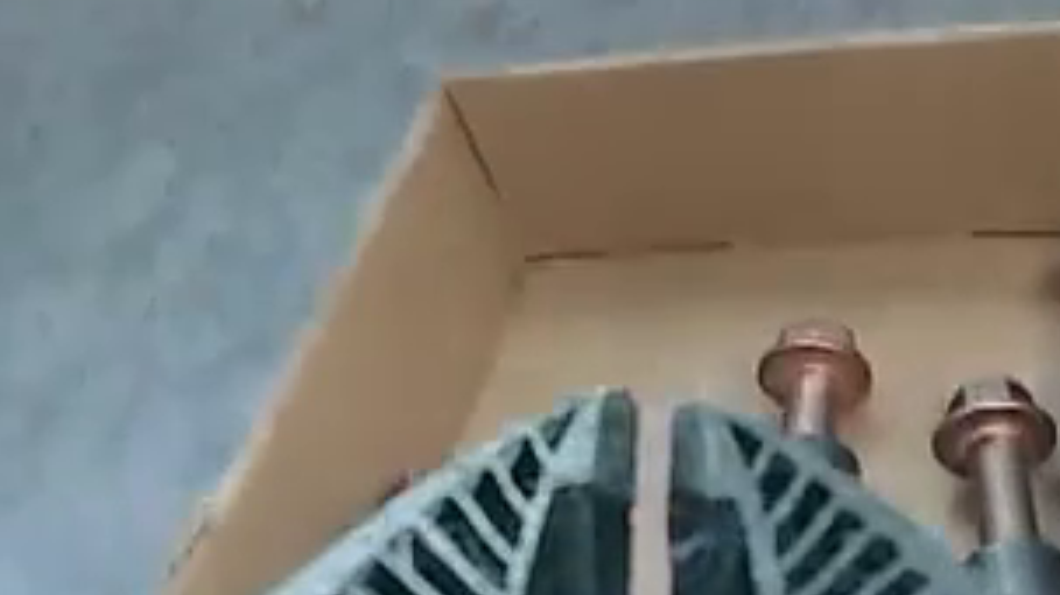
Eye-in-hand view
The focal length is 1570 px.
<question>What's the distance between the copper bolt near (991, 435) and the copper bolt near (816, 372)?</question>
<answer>around 0.036 m</answer>
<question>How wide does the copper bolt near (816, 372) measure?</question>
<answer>around 0.017 m</answer>
